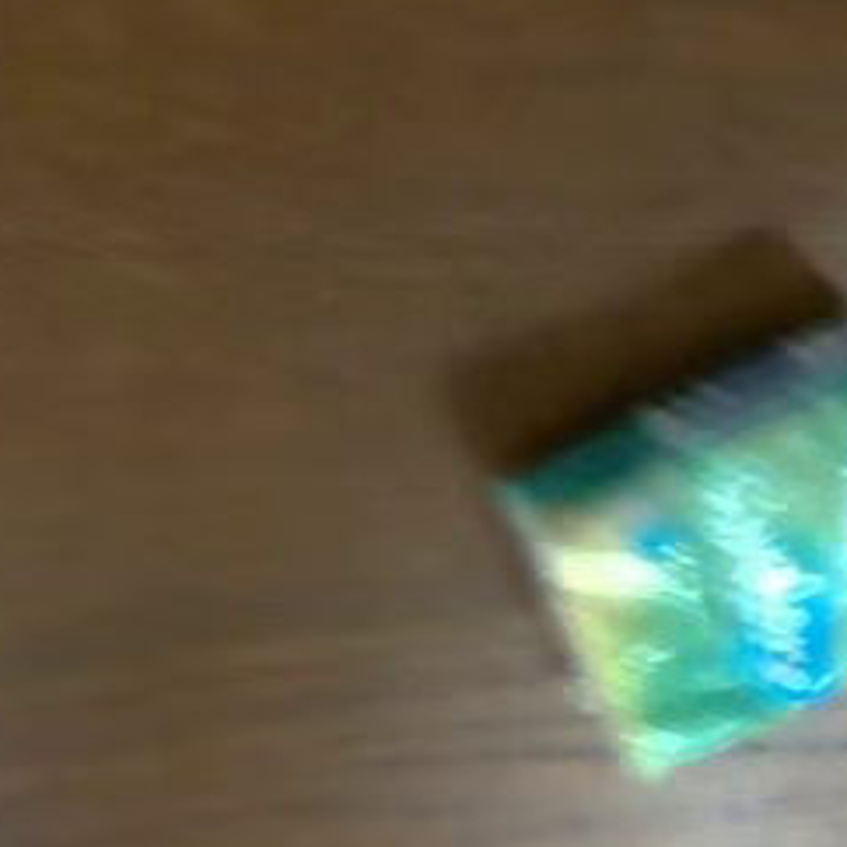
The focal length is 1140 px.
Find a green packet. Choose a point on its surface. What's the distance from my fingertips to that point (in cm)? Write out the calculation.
Where the fingertips would meet: at (444, 680), depth ~ 9.5 cm
Green packet: at (757, 544), depth ~ 18.4 cm
Forward = object depth - fingertip depth = 18.4 - 9.5 = 8.9 cm
Right of the fingertips ~ 5.0 cm
Down from the fingertips ~ 0.9 cm
Straight-line distance = sqrt(forward**2 + right**2 + down**2) = sqrt(8.9**2 + 5.0**2 + 0.9**2) = 10.2 cm
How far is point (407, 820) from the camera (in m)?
0.215
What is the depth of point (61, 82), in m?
0.172
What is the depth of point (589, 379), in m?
0.201
